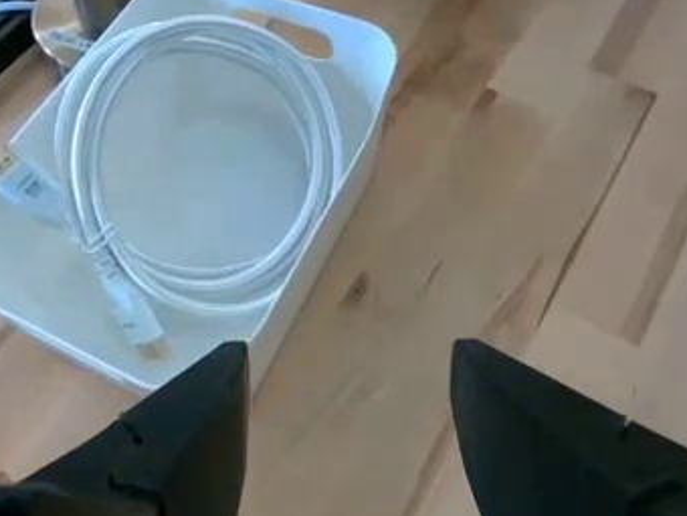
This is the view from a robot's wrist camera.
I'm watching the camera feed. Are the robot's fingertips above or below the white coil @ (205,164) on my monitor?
below
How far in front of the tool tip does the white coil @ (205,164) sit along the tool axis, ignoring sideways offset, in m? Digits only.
0.26
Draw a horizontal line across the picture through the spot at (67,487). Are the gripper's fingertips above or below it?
above
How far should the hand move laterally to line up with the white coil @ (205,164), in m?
left by 0.06
